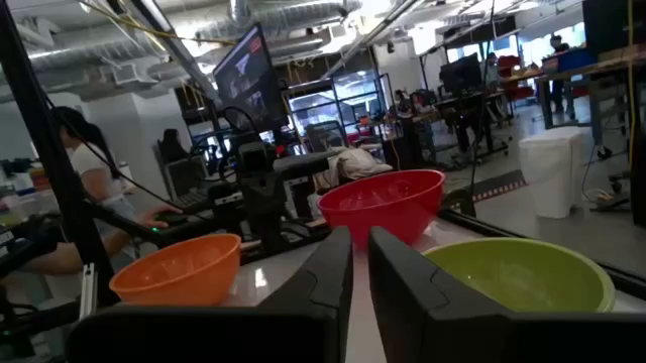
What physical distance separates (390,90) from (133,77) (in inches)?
149.74

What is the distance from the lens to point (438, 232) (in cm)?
64.0

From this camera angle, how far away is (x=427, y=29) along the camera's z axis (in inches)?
209.77

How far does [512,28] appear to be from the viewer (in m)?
4.811

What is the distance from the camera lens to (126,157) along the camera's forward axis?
4.516 m

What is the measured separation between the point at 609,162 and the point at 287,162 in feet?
10.732

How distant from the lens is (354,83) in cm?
540.8

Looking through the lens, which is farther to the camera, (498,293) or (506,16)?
(506,16)

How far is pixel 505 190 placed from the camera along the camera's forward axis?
3.154 m

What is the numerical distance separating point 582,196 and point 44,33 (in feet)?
17.410

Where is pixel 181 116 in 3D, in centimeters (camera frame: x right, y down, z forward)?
(-219.1, -102.1, 496.9)

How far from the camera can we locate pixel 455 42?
5.181 m

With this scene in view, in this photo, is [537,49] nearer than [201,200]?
No

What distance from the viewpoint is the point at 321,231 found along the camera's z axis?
2.586 ft

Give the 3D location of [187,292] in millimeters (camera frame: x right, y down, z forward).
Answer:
(-211, 167, 498)

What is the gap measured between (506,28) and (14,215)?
5918 mm
